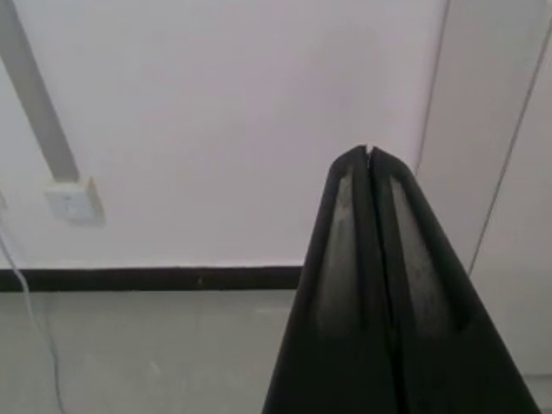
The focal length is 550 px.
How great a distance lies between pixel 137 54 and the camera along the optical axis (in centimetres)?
70.6

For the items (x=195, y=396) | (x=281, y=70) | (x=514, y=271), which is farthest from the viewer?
(x=195, y=396)

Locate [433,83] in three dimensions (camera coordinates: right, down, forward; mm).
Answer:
(212, -167, 718)

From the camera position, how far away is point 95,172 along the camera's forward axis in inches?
33.80

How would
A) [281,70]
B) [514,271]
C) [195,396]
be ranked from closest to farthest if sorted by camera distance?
[514,271] < [281,70] < [195,396]

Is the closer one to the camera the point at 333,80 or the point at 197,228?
the point at 333,80

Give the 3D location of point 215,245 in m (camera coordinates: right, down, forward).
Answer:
(-0.105, 0.066, 0.979)

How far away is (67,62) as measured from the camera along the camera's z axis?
72.1 centimetres

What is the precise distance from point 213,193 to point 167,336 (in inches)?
11.67

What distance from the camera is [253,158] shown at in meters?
0.83

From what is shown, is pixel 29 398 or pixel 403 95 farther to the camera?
pixel 29 398

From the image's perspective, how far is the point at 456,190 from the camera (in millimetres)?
613

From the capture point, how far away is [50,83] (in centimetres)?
74.5

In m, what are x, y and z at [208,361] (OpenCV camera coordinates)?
(-0.115, 0.268, 0.972)

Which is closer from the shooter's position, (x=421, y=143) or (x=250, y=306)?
(x=421, y=143)

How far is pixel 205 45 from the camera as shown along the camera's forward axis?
69.4cm

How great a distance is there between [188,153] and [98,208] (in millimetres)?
197

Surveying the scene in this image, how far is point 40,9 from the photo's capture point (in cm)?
67.0

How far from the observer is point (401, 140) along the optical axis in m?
0.79

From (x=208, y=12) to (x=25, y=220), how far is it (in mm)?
507

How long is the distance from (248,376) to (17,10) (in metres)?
0.65

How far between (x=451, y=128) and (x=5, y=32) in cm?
54.7

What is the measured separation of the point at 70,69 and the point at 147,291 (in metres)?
0.48
